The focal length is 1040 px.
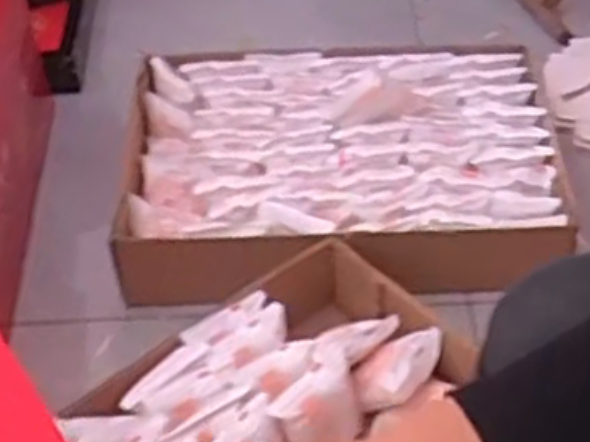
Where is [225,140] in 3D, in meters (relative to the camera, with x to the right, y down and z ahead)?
(-0.076, -0.090, 1.153)

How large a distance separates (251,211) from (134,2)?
0.528 m

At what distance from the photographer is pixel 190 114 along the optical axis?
119.2 centimetres

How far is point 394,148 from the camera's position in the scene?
112.2 centimetres

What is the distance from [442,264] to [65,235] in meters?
0.515

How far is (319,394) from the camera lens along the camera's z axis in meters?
0.896

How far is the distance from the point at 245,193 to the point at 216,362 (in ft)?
0.758

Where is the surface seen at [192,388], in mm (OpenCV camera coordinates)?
(-87, 142, 896)

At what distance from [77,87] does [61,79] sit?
0.027 m

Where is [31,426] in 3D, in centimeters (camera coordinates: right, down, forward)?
(-8.3, 6.5, 33.6)

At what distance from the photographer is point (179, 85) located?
1213 millimetres

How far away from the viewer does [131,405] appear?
0.891 meters

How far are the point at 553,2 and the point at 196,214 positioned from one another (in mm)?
650

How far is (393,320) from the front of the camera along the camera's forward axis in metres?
0.957

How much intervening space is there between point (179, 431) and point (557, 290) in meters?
0.453

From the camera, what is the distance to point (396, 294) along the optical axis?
3.221 feet

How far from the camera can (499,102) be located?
46.29 inches

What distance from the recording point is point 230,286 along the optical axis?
42.18 inches
